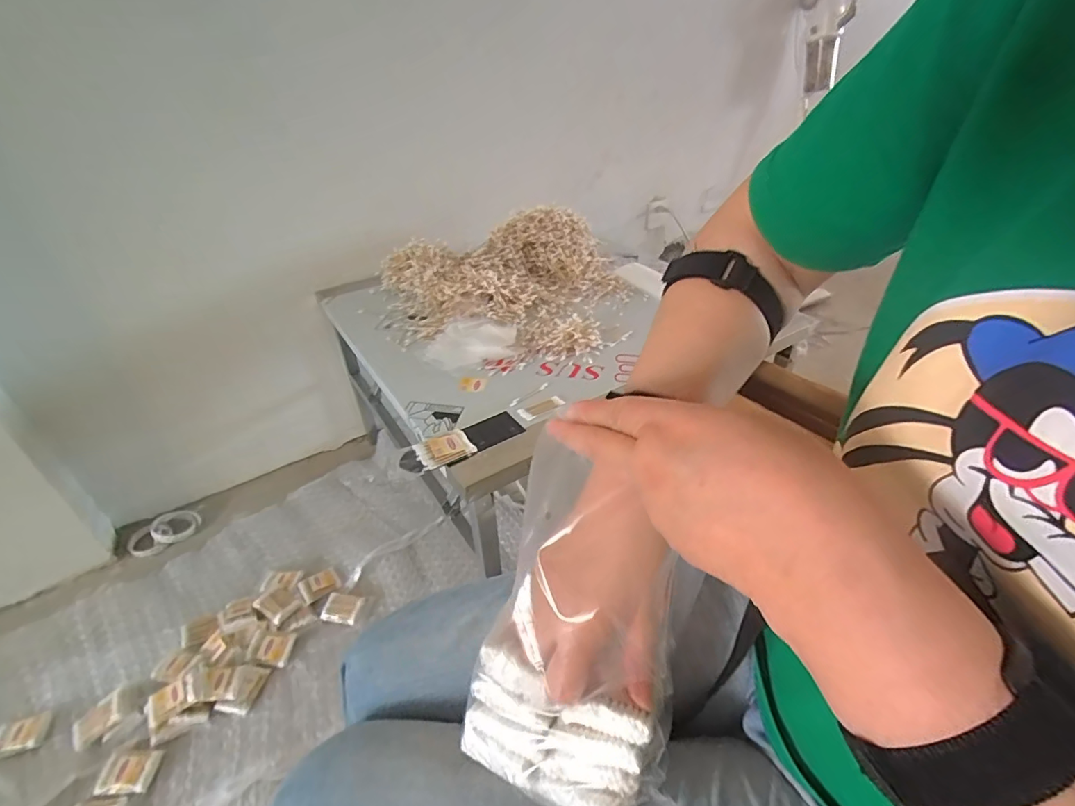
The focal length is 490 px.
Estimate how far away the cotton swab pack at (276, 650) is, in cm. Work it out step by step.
Edge pixels: (250, 656), (290, 656)
Real size ≈ 7.6 cm
Size in the image = 290 - 250 = 40 px
Depth = focal length * real size / size in the image = 490 * 7.6 / 40 = 93.1 cm
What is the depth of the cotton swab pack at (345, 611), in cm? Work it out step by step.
Edge pixels: (323, 605), (360, 612)
Real size ≈ 7.6 cm
Size in the image = sqrt((360 - 323)^2 + (612 - 605)^2) = 38 px
Depth = focal length * real size / size in the image = 490 * 7.6 / 38 = 98.0 cm
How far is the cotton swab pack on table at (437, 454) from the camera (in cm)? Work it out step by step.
Edge pixels: (397, 466), (470, 441)
Real size ≈ 10.8 cm
Size in the image = sqrt((470 - 397)^2 + (466 - 441)^2) = 77 px
Depth = focal length * real size / size in the image = 490 * 10.8 / 77 = 68.7 cm
